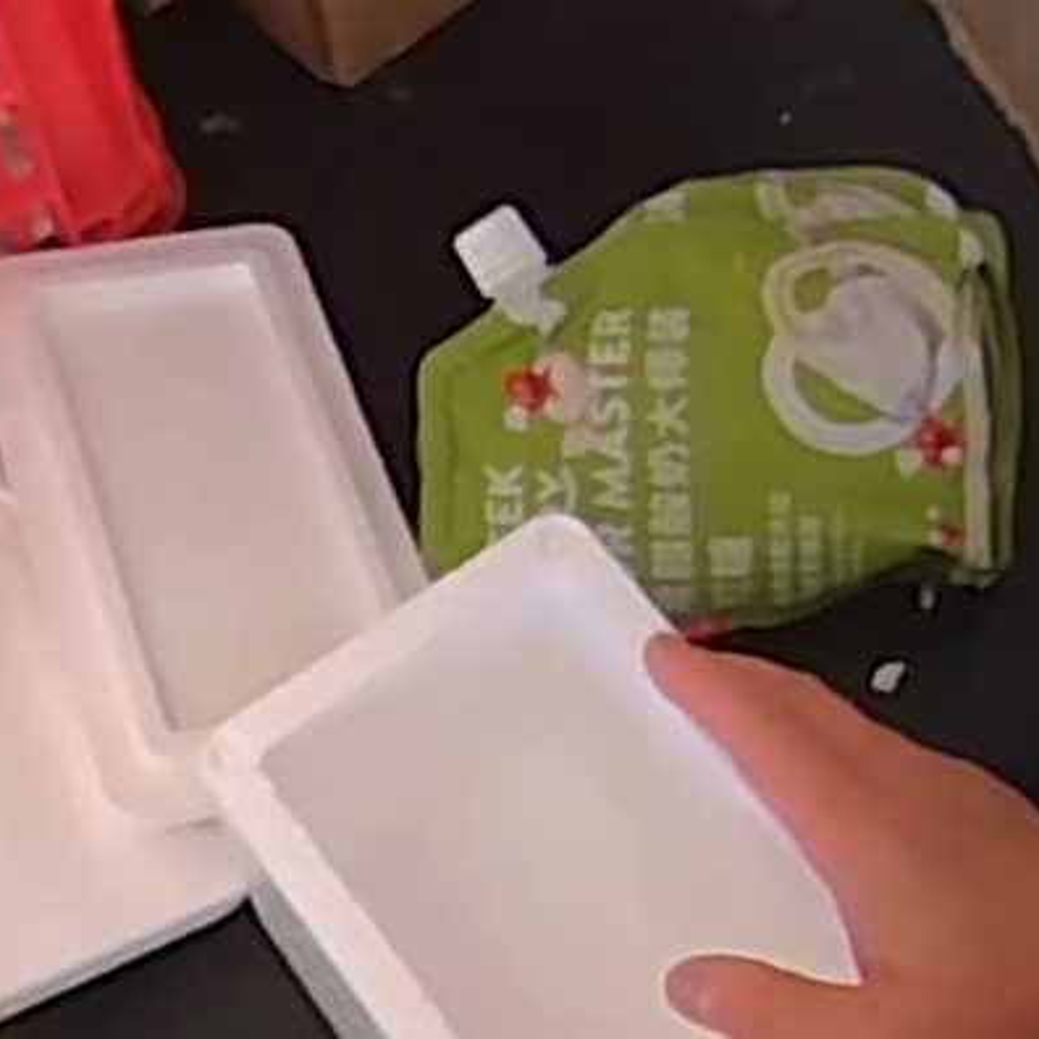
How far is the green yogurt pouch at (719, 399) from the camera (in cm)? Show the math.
Endpoints: (417, 399), (1020, 399)
Actual size: about 20.4 cm
Apparent size = 1020 - 417 = 603 px
Focal length: about 1940 px
Depth = focal length * actual size / apparent size = 1940 * 20.4 / 603 = 65.6 cm
